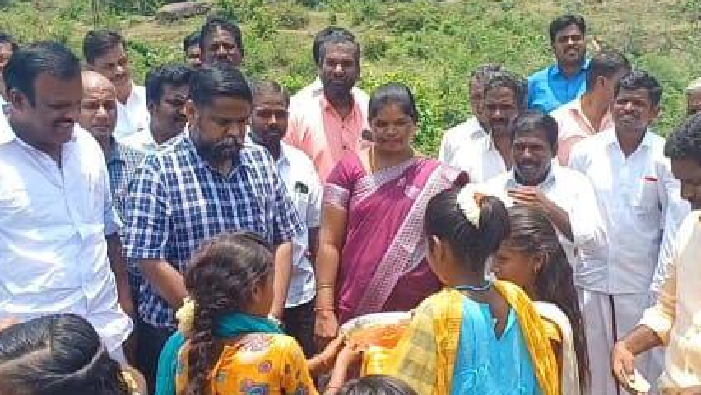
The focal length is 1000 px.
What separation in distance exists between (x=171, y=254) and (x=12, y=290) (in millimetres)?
564

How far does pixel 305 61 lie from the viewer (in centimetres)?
2367

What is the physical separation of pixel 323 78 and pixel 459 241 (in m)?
2.60

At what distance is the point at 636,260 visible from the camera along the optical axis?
174 inches

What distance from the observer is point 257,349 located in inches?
101

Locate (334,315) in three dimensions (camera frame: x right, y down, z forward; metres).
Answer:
(-0.06, 0.47, 3.99)

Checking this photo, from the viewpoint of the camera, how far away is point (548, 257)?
10.9ft

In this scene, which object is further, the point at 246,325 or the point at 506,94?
the point at 506,94

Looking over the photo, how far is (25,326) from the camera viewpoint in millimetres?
1793

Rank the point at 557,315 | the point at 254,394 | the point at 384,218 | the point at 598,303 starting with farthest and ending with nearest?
the point at 598,303
the point at 384,218
the point at 557,315
the point at 254,394

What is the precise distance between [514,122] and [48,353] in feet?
10.4

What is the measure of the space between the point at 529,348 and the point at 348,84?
2.55 m

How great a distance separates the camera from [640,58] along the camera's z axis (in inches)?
879

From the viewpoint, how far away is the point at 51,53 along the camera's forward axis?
3.22m

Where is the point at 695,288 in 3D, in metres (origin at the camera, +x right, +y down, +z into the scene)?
(1.01, 0.27, 2.90)

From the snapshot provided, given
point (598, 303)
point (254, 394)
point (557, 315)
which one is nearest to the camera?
point (254, 394)

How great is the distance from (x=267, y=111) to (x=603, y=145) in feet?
5.10

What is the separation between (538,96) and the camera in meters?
6.01

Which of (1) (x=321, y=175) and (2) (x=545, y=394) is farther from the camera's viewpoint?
(1) (x=321, y=175)

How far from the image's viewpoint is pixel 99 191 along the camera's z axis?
344cm

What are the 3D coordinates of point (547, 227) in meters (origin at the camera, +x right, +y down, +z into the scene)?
(0.65, 0.10, 3.30)

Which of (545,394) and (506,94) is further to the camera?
(506,94)

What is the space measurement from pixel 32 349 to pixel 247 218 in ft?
6.11
